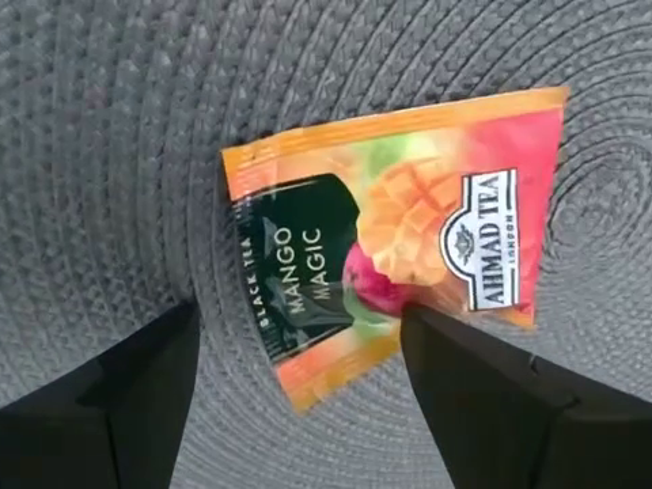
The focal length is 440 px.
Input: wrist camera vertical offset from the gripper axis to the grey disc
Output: Move 0.051 m up.
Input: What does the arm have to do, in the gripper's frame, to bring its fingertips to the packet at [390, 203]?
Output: 0.018 m right, 0.032 m up and 0.001 m back, gripper frame.
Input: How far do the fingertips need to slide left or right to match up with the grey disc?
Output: Roughly 0.051 m left.
